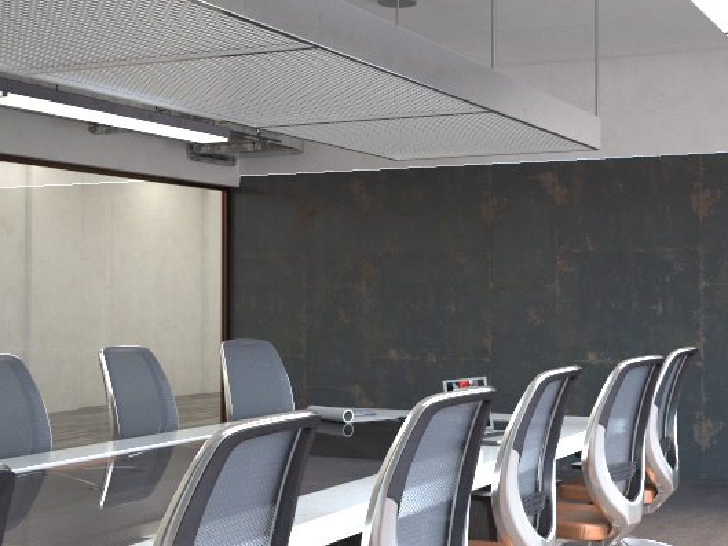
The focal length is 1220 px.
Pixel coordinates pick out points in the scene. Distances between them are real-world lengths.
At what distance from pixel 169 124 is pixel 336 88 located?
2584 mm

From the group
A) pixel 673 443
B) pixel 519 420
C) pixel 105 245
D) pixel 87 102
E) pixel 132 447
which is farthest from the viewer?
pixel 105 245

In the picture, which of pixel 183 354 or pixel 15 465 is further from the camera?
pixel 183 354

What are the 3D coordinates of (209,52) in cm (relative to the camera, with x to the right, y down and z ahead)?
(-56, -81, 453)

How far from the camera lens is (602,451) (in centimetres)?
499

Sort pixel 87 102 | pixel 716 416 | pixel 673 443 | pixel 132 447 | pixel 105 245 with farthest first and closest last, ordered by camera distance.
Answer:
pixel 105 245, pixel 716 416, pixel 87 102, pixel 673 443, pixel 132 447

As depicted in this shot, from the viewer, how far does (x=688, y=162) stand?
371 inches

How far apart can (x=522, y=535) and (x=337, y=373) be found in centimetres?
671

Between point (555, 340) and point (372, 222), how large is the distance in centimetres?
198

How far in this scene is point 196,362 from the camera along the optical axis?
11.0m

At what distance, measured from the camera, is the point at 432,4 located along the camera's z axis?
8052 millimetres

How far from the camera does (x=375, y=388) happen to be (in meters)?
10.7

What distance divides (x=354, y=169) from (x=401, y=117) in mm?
4874

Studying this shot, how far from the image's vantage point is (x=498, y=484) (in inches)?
165

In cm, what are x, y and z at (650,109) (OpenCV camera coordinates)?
(228, -131, 958)

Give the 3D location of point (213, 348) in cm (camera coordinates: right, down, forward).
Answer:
(-135, 69, 1125)

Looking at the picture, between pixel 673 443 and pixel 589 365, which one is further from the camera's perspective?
pixel 589 365

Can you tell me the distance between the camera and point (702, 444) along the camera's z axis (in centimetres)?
933

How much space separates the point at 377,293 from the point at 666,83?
10.1ft

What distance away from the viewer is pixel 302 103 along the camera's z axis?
5.72 m

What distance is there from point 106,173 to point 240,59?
5491 mm

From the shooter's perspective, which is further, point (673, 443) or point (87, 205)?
point (87, 205)

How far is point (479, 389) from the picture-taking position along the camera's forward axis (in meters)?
3.30
